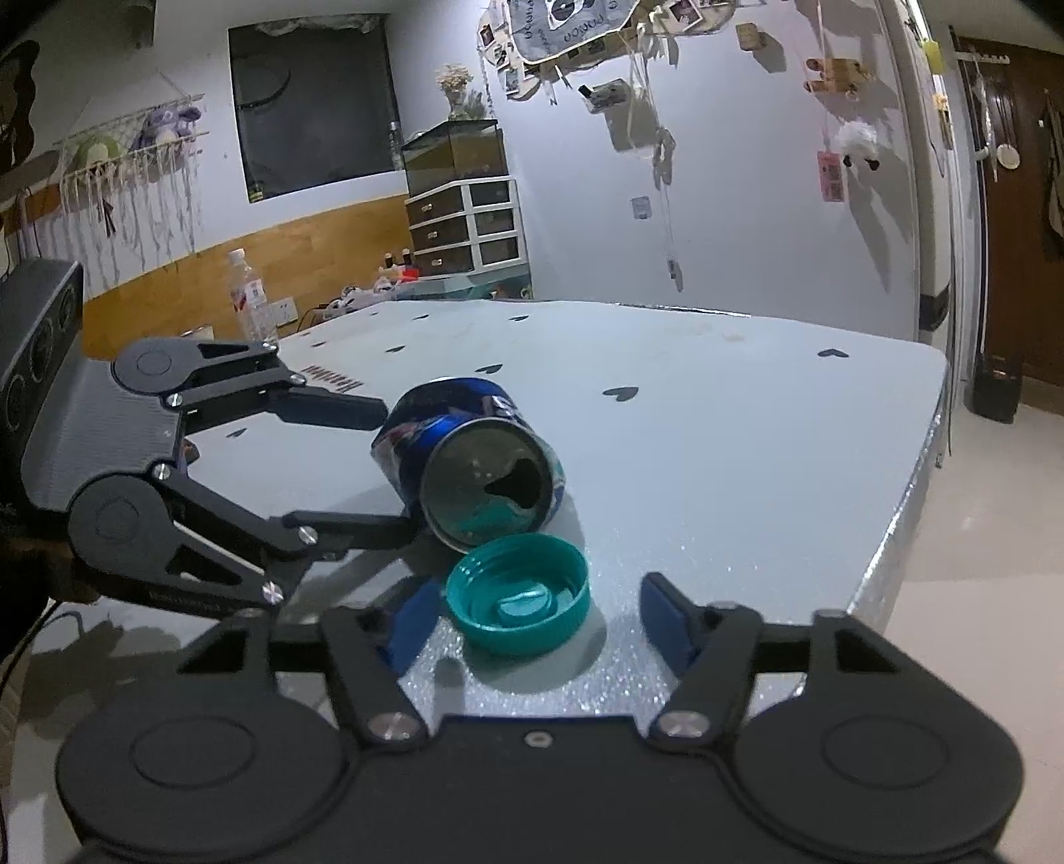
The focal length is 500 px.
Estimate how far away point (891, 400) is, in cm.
26.7
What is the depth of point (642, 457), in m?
0.260
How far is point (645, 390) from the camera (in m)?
0.347
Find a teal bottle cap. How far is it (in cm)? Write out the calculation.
Position in the image: (519, 595)
Edges: (512, 536), (523, 656)
Size in pixels = √((523 − 512)² + (656 − 536)²) = 121 px
Real size ≈ 4.1 cm
Depth = focal length × real size ÷ size in pixels = 500 × 4.1 ÷ 121 = 16.9 cm
